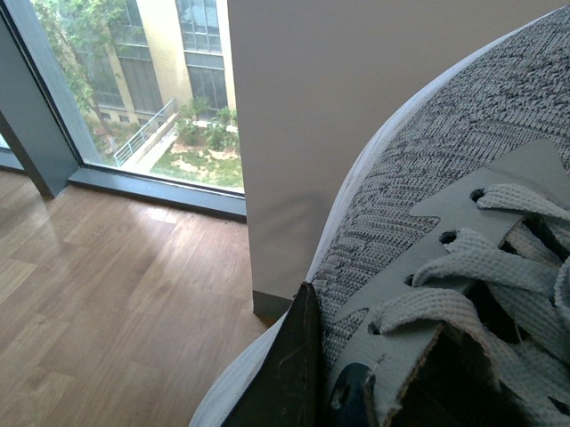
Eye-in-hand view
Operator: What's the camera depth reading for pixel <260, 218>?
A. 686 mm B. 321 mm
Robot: A. 686 mm
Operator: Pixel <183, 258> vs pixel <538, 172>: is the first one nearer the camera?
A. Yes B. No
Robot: B. No
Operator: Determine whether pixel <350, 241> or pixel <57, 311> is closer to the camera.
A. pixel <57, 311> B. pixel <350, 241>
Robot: B. pixel <350, 241>
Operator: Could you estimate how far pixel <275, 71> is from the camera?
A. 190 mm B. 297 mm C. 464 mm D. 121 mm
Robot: C. 464 mm
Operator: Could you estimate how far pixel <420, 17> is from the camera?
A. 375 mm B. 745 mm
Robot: A. 375 mm
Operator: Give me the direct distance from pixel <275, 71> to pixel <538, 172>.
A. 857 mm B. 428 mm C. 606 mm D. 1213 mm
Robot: B. 428 mm
